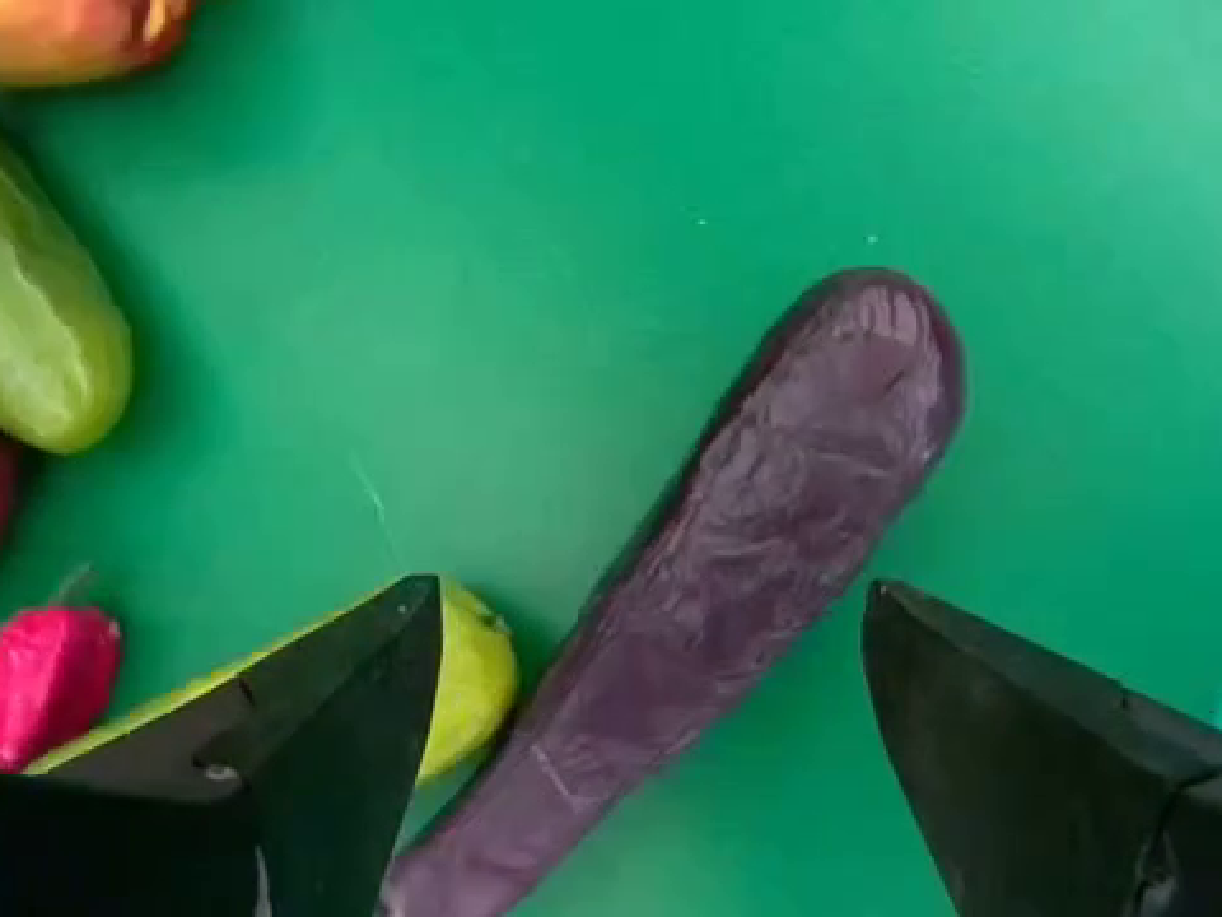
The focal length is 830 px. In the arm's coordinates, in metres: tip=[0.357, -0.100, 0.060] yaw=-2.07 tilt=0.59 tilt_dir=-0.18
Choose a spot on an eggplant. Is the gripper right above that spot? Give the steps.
Eggplant: pixel (744, 574)
Going straight down, the gripper lands at: (689, 616)
Gap right in the image ≈ 0.010 m
Gap up in the image ≈ 0.008 m
Image right, in the arm's axes = (cos(yaw), sin(yaw)) = (cos(-2.07), sin(-2.07)) = (-0.479, -0.878)
Image up, in the arm's axes = (-sin(yaw), cos(yaw)) = (0.878, -0.479)
Move = gap right × image right + gap up × image up = 0.010 × (-0.479, -0.878) + 0.008 × (0.878, -0.479) = (0.002, -0.013) m
Target = tip + move = (0.357, -0.100) + (0.002, -0.013) = (0.359, -0.113) m
Length of the move = √(0.002² + (-0.013)²) = 0.013 m
Lined up (within 0.02 m)? 0.013 < 0.02, so yes
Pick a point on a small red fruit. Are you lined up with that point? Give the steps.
Small red fruit: pixel (39, 683)
Going straight down, the gripper lands at: (689, 616)
Gap right in the image ≈ -0.145 m
Gap up in the image ≈ -0.014 m
Image right, in the arm's axes = (cos(yaw), sin(yaw)) = (cos(-2.07), sin(-2.07)) = (-0.479, -0.878)
Image up, in the arm's axes = (-sin(yaw), cos(yaw)) = (0.878, -0.479)
Move = gap right × image right + gap up × image up = -0.145 × (-0.479, -0.878) + (-0.014) × (0.878, -0.479) = (0.057, 0.134) m
Target = tip + move = (0.357, -0.100) + (0.057, 0.134) = (0.414, 0.034) m
Length of the move = √(0.057² + 0.134²) = 0.146 m
Lined up (within 0.02 m)? 0.146 ≥ 0.02, so no
